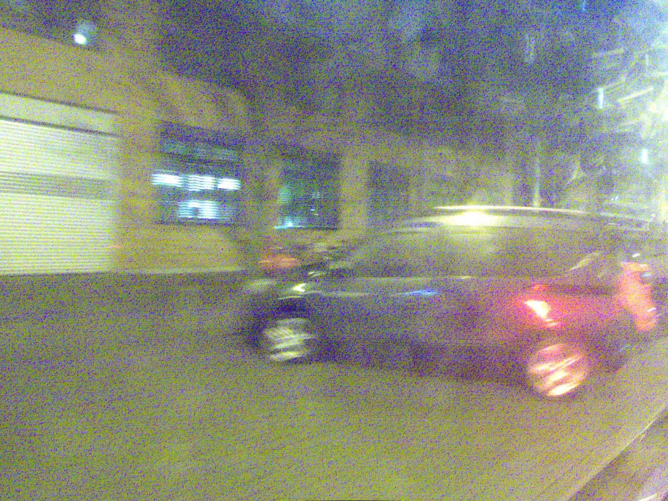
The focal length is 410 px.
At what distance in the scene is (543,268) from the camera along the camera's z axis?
3.94 m

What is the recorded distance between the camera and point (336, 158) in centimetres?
1421

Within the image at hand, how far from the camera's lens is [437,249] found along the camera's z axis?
427 centimetres

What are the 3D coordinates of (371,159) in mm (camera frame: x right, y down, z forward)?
(1422, -3245, 15261)

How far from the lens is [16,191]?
9206mm

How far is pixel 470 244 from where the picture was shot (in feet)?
13.7

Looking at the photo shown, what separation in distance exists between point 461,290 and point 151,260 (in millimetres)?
8804

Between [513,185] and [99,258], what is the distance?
21112 mm

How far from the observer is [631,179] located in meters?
30.4

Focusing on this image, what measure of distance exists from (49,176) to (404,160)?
11.5m

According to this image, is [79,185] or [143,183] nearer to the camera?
[79,185]

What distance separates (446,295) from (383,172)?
39.2 ft

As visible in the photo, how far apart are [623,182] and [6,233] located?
35.5 metres

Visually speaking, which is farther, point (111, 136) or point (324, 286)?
point (111, 136)

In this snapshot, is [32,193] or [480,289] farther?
[32,193]

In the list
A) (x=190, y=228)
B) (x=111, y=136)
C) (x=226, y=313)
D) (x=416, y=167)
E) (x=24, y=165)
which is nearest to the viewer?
(x=226, y=313)

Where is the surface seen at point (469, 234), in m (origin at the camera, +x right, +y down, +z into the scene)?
(1.42, -0.16, 4.27)

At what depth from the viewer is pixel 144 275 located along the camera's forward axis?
1011 centimetres

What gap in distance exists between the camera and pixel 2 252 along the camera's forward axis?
9.08 metres

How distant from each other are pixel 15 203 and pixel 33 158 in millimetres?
1026

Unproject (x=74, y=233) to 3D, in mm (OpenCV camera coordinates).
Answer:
(-5958, -391, 9838)

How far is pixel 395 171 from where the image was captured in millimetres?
16071

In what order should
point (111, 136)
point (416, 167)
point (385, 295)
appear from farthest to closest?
point (416, 167), point (111, 136), point (385, 295)
